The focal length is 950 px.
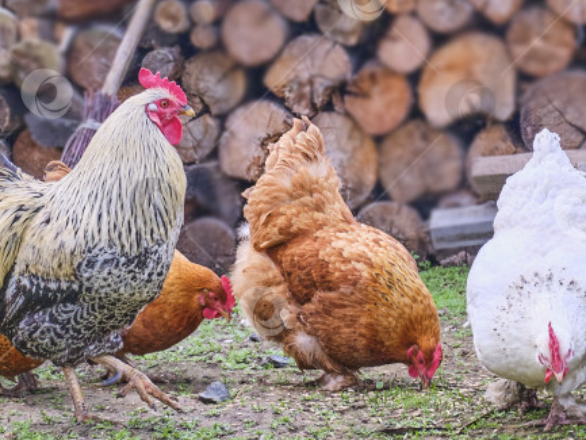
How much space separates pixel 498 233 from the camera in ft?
15.6

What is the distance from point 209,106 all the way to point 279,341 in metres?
2.90

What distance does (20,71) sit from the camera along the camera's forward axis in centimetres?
773

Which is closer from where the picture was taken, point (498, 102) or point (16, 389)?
point (16, 389)

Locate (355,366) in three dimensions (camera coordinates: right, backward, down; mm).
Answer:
(339, -5179, 796)

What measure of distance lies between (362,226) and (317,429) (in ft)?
4.41

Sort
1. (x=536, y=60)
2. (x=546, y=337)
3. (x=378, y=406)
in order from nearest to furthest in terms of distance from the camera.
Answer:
(x=546, y=337) → (x=378, y=406) → (x=536, y=60)

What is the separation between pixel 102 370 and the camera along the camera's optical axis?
5.78 meters

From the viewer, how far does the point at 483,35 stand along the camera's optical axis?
7.39m

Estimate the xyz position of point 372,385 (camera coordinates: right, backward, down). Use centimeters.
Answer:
(45, -541, 94)

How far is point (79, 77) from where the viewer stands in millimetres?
7639

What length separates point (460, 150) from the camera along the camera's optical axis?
25.9ft

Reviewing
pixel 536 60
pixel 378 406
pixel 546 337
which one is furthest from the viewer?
pixel 536 60

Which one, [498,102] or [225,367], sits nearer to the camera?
[225,367]

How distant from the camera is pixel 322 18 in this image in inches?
296

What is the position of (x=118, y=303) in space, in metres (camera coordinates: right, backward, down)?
(-0.80, -4.41, 0.38)

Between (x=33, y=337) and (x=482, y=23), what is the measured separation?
447 centimetres

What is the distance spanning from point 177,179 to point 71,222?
0.52m

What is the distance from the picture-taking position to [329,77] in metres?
7.66

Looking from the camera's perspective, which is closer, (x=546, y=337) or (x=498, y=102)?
(x=546, y=337)

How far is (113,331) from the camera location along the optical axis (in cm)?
464

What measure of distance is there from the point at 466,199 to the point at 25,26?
3.84 metres

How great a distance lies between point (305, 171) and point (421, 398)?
1446mm
